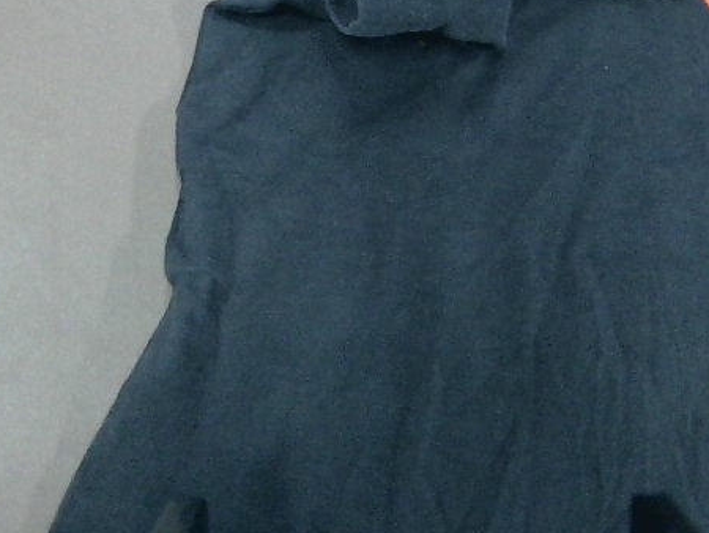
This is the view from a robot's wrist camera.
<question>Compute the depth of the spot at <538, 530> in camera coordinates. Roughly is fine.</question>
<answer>20 centimetres</answer>
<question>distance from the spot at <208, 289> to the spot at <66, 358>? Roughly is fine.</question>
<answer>4 centimetres</answer>
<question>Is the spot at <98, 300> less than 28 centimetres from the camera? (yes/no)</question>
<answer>yes</answer>
